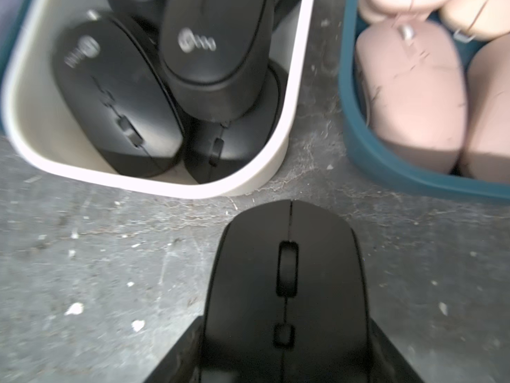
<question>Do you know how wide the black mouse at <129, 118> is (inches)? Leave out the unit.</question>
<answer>2.2</answer>
